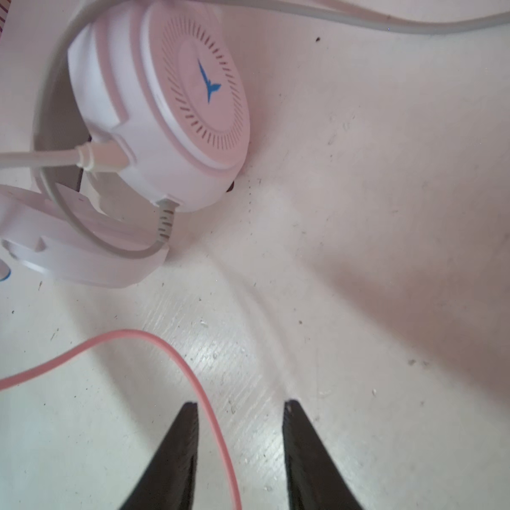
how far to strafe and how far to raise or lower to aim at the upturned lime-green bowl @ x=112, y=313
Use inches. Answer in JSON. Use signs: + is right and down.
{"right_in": null, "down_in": null}
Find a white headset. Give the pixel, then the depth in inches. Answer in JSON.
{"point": [166, 111], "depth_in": 4.5}
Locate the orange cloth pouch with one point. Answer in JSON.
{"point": null}
